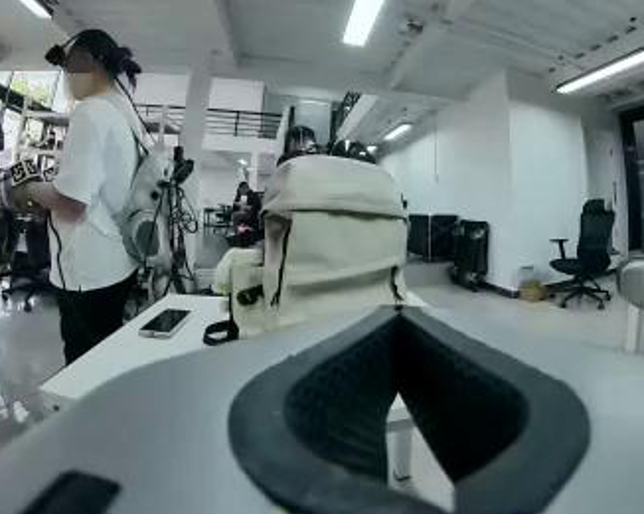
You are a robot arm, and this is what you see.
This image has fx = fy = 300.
Check whether the distance from the camera to the backpack seen at (328, 240) exceeds 0.2 m.
A: Yes B: No
A: Yes

How far away does the spot at pixel (232, 2) sit from the point where this was shot?
A: 6.55 m B: 3.72 m C: 2.11 m
C: 2.11 m

The spot at pixel (390, 10) is it farther from camera than the spot at pixel (421, 139)?
A: Yes B: No
B: No

